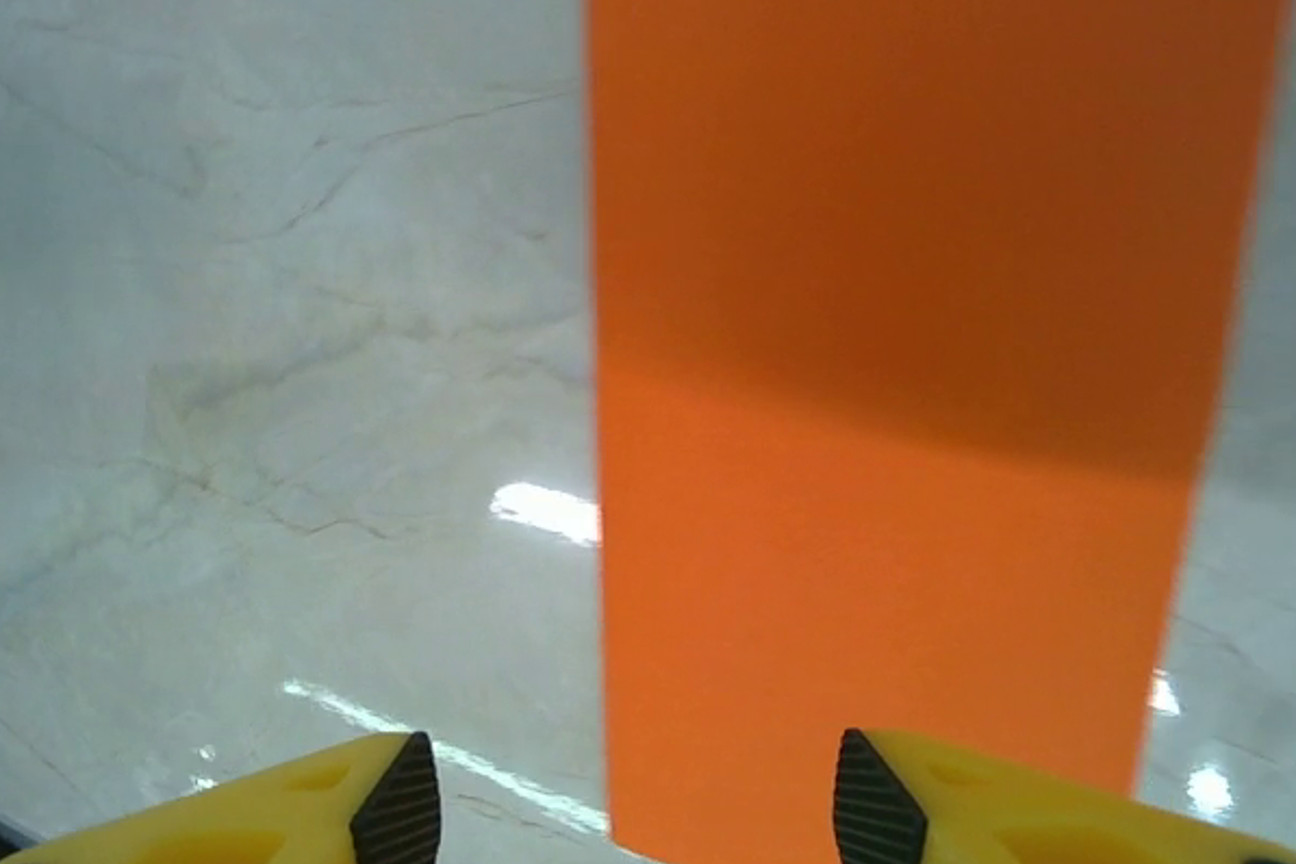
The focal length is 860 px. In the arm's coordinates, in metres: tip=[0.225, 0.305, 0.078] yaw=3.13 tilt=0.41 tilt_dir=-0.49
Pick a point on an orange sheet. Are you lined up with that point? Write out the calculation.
Orange sheet: at (923, 179)
Spot straight below the gripper: (770, 550)
Gap right in the picture ≈ 0.022 m
Gap up in the picture ≈ 0.063 m
Picture right, in the arm's axes = (cos(yaw), sin(yaw)) = (cos(3.13), sin(3.13)) = (-1.000, 0.012)
Picture up, in the arm's axes = (-sin(yaw), cos(yaw)) = (-0.012, -1.000)
Move = gap right · picture right + gap up · picture up = 0.022 · (-1.000, 0.012) + 0.063 · (-0.012, -1.000) = (-0.023, -0.063) m
Goal = tip + move = (0.225, 0.305) + (-0.023, -0.063) = (0.202, 0.242) m
Distance to move = √((-0.023)² + (-0.063)²) = 0.067 m
Lined up (within 0.02 m)? 0.067 ≥ 0.02, so no
